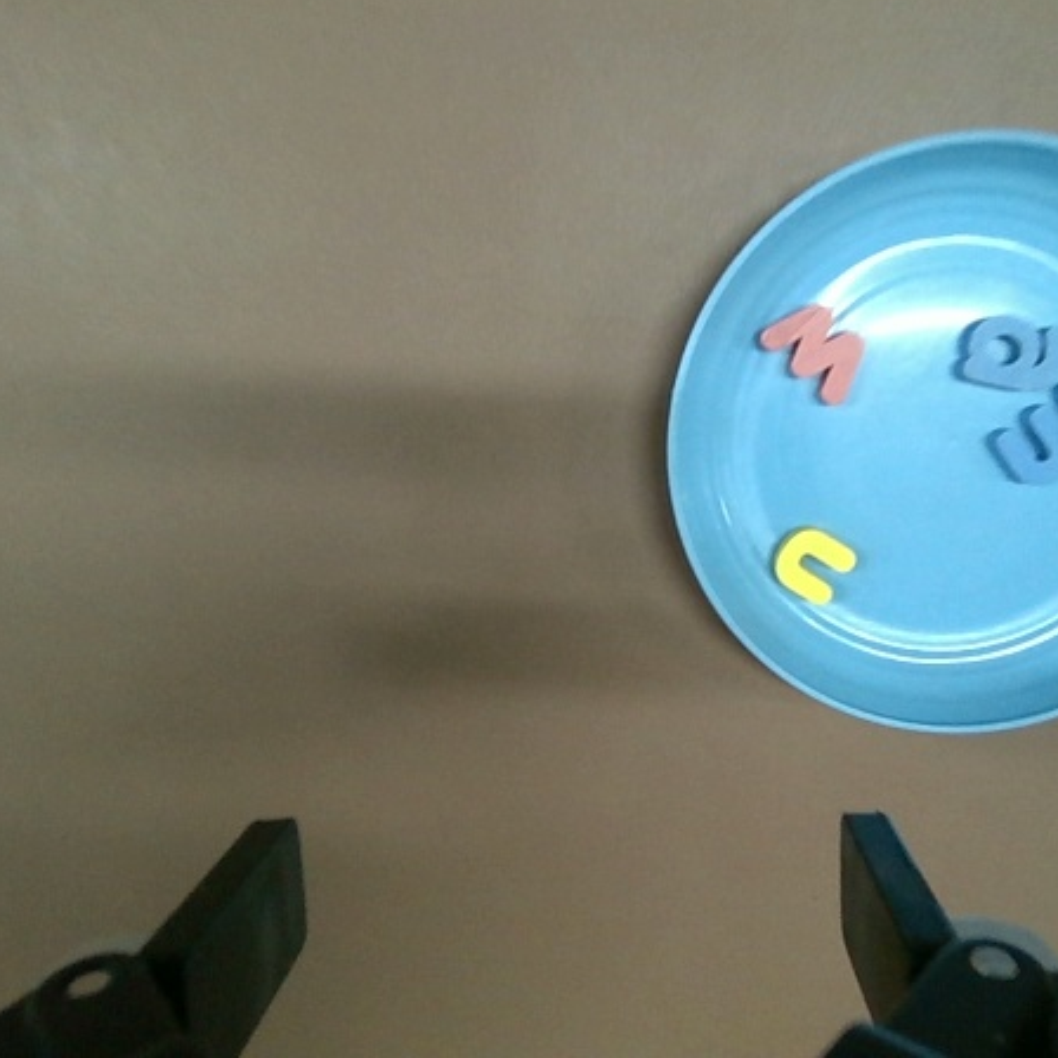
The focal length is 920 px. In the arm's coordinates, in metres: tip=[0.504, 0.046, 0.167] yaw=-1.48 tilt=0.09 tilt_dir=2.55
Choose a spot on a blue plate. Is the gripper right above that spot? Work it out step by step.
Blue plate: at (976, 407)
Where the gripper would land: (624, 573)
Error right in the picture ≈ 0.121 m
Error up in the picture ≈ 0.060 m
Picture right, in the arm's axes = (cos(yaw), sin(yaw)) = (cos(-1.48), sin(-1.48)) = (0.091, -0.996)
Picture up, in the arm's axes = (-sin(yaw), cos(yaw)) = (0.996, 0.091)
Move = error right × picture right + error up × picture up = 0.121 × (0.091, -0.996) + 0.060 × (0.996, 0.091) = (0.071, -0.115) m
New position = tip + move = (0.504, 0.046) + (0.071, -0.115) = (0.575, -0.069) m
Distance to move = √(0.071² + (-0.115)²) = 0.135 m
Lined up (within 0.02 m)? 0.135 ≥ 0.02, so no
